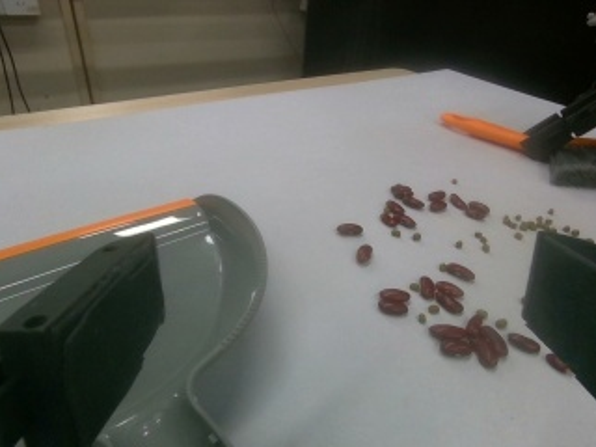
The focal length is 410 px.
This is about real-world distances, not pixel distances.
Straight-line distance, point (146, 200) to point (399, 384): 197 millimetres.
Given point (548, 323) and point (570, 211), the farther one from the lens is point (570, 211).
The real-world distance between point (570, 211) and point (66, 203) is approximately 366 millimetres.
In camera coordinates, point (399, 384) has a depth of 173 millimetres.
